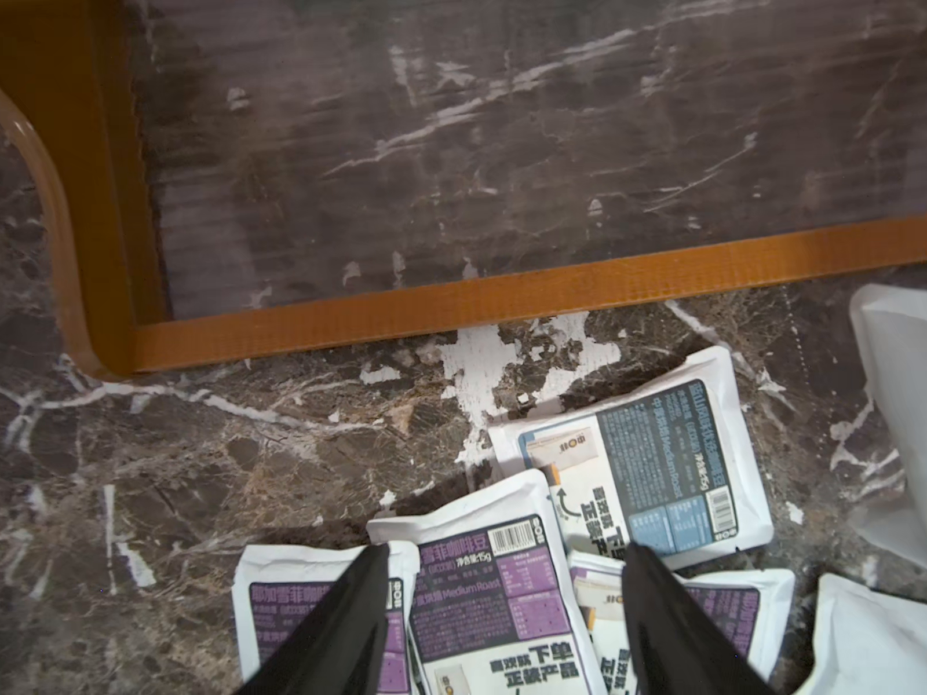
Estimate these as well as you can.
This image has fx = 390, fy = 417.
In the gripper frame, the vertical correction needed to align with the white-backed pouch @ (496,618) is 0.11m down.
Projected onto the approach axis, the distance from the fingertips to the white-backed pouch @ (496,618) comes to 0.05m.
